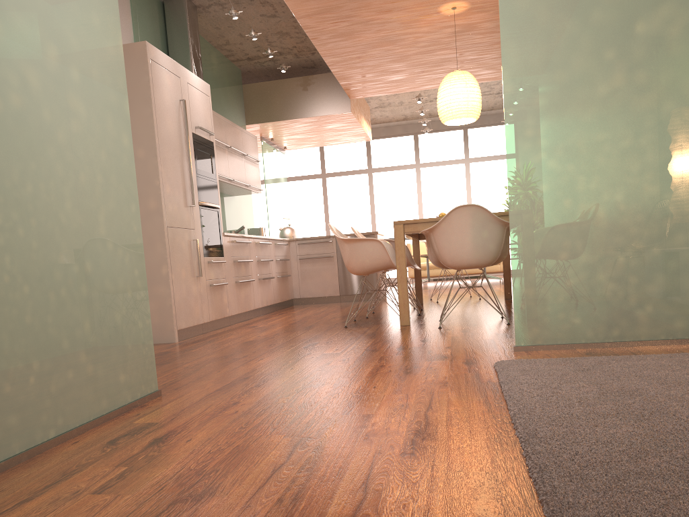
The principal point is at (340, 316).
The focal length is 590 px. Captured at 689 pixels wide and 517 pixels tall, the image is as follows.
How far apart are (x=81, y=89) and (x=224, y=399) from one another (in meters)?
1.29

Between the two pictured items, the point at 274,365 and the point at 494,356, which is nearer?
the point at 494,356

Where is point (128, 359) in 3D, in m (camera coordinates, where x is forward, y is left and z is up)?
(2.39, 0.85, -0.18)

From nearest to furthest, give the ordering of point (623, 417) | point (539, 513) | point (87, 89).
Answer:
1. point (539, 513)
2. point (623, 417)
3. point (87, 89)

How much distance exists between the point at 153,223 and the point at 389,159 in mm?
8851

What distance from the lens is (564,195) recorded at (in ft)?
9.71

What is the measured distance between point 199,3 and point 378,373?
538 cm

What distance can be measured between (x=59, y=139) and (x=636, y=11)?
2630 millimetres

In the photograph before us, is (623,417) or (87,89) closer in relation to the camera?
(623,417)

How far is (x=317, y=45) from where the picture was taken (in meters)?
6.19

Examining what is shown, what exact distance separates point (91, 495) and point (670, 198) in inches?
111

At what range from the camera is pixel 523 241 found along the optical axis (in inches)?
119

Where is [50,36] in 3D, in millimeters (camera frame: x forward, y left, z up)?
(2030, 988, 955)

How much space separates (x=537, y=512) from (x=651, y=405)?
0.85m

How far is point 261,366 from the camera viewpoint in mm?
3201

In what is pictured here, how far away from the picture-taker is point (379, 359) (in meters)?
3.15

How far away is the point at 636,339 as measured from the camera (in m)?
2.96

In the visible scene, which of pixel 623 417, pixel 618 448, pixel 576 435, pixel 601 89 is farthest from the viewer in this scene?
pixel 601 89

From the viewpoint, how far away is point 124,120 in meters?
2.46

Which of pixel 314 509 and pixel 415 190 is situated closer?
pixel 314 509

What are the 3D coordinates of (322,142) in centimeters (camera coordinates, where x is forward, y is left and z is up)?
(1026, 30, 300)

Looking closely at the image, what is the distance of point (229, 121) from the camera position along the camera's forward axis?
22.7ft

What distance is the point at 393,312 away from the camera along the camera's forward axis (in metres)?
5.84
